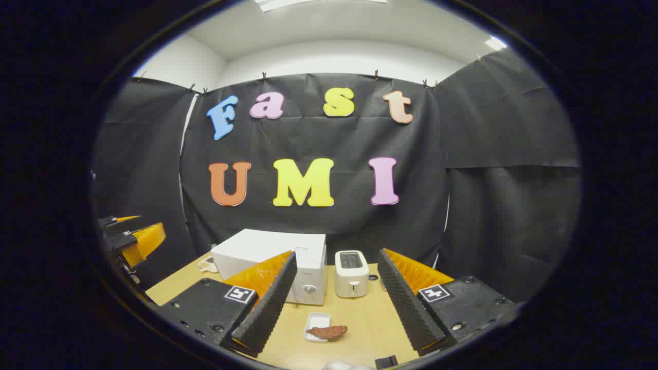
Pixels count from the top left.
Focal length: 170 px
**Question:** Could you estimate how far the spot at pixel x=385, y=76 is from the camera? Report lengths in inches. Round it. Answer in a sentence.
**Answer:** Seen from the camera, the spot at pixel x=385, y=76 lies at a depth of 35 in.

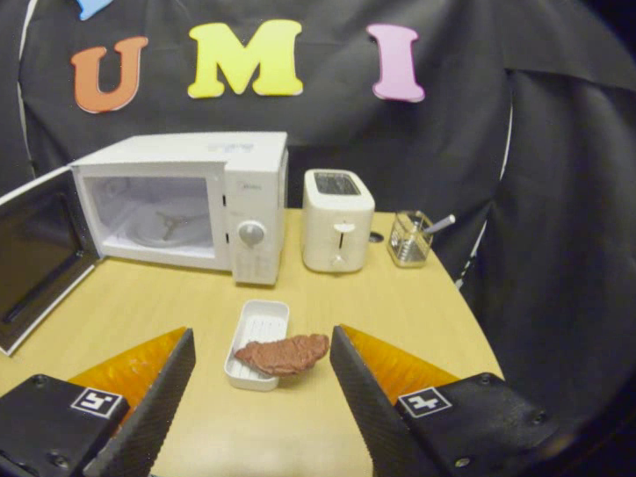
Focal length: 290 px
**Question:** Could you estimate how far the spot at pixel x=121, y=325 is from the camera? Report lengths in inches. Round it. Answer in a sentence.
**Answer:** Seen from the camera, the spot at pixel x=121, y=325 lies at a depth of 15 in.

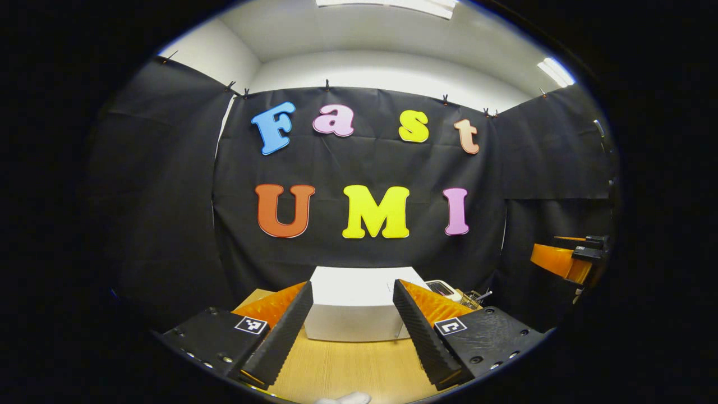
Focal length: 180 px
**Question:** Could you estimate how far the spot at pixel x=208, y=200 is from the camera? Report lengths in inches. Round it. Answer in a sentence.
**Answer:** Seen from the camera, the spot at pixel x=208, y=200 lies at a depth of 27 in.

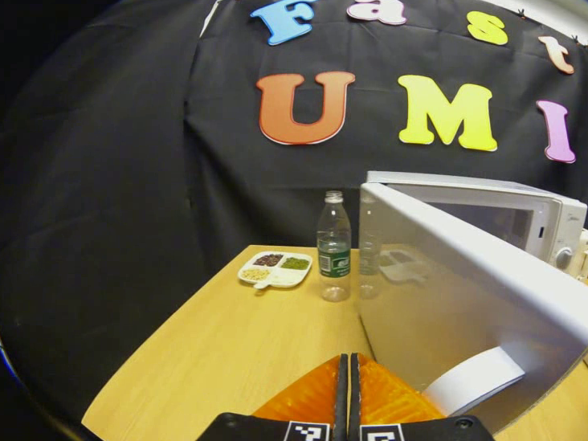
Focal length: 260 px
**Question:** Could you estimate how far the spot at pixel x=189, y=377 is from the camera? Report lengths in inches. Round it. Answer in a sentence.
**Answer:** Seen from the camera, the spot at pixel x=189, y=377 lies at a depth of 11 in.

